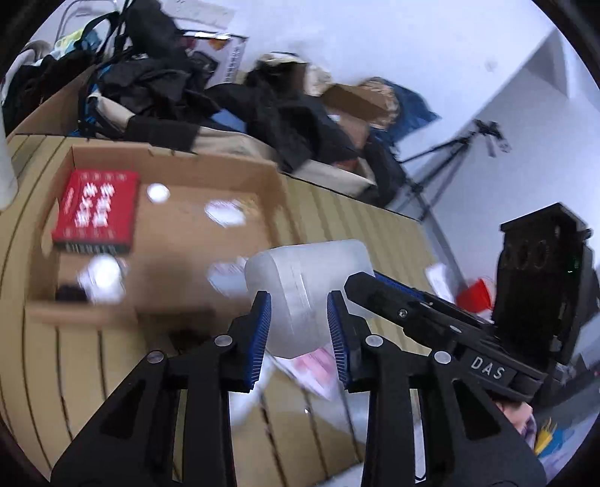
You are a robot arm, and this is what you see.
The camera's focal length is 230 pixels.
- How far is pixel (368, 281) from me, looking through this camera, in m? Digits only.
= 0.131
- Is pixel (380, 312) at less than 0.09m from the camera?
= No.
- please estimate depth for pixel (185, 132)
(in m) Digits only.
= 0.373
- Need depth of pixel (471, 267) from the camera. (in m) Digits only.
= 1.791
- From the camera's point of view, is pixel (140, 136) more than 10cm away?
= Yes.
